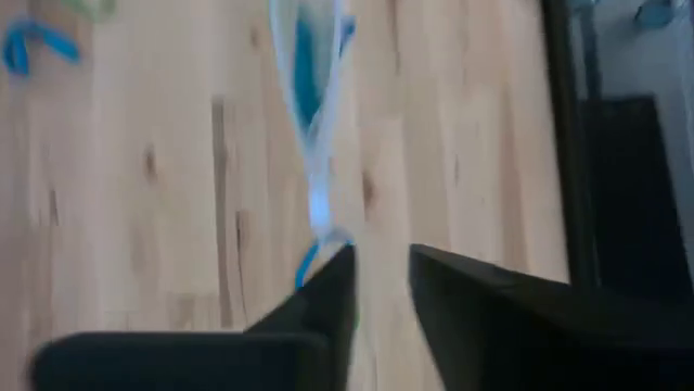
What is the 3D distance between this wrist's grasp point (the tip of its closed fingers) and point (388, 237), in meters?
0.23

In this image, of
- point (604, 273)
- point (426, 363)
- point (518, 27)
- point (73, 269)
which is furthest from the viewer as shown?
point (604, 273)

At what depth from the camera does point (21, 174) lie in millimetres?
264

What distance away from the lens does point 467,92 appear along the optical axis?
368 mm

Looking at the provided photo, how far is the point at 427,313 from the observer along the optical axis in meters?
0.09

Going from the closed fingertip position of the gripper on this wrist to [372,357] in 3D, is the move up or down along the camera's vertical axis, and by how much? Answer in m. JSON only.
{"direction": "down", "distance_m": 0.127}

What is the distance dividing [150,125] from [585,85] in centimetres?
151.3

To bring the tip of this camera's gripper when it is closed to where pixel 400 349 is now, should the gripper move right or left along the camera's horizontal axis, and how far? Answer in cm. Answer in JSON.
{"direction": "right", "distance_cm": 3.7}

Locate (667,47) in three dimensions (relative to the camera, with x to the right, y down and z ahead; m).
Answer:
(1.310, -0.619, 1.437)

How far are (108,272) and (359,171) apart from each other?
0.22 m

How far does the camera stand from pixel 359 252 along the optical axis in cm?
32.5

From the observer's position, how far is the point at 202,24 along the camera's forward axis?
0.31m

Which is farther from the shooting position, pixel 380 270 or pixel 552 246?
pixel 552 246

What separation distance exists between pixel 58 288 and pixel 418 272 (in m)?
0.30

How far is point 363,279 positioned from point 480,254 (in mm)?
126

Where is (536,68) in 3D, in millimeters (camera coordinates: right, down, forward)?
(210, -145, 393)

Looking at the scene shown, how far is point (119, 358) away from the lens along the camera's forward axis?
36 millimetres

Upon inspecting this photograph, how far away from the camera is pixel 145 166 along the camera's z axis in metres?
0.29

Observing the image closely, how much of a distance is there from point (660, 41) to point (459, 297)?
1.97 metres

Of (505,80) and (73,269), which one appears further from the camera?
(505,80)

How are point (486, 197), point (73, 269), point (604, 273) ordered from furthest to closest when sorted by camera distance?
point (604, 273)
point (486, 197)
point (73, 269)

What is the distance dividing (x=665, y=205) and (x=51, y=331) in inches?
34.16

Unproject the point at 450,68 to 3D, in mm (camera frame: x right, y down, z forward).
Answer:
(106, -134, 365)

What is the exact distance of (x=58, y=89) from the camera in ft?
0.90

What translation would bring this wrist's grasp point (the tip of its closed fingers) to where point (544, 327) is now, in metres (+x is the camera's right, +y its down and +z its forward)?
(0.020, 0.002, -0.054)

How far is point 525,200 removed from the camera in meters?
0.37

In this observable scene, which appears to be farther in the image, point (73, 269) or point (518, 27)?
point (518, 27)
